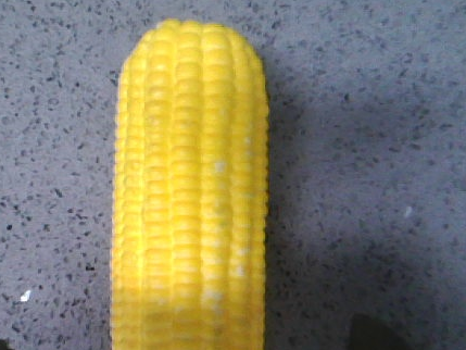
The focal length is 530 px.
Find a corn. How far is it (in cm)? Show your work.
Position in the image: (191, 142)
Endpoints: (112, 259), (263, 263)
Size in pixels = sqrt((263 - 112)^2 + (263 - 259)^2) = 151 px
Physical size ≈ 4.6 cm
Depth = focal length * physical size / size in pixels = 530 * 4.6 / 151 = 16.1 cm
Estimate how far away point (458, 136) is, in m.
0.20
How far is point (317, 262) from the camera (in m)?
0.20
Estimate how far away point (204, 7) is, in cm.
21.1
